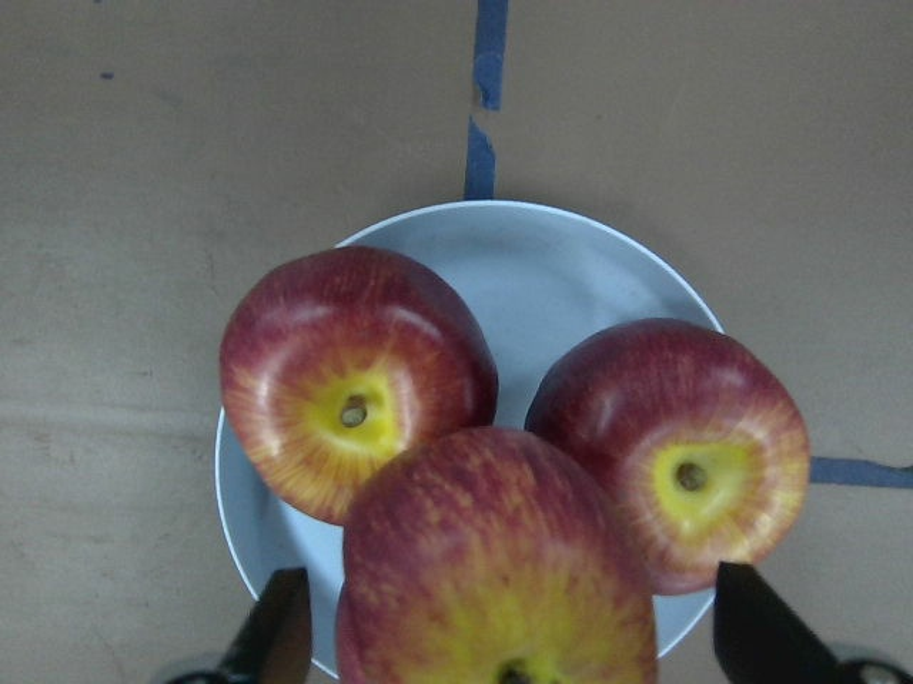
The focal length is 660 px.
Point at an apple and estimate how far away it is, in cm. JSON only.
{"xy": [498, 570], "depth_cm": 11.7}
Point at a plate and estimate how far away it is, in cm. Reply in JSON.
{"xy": [571, 271], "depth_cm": 22.1}
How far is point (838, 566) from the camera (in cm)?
25.6
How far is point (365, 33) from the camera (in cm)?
21.9
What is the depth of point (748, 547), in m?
0.173
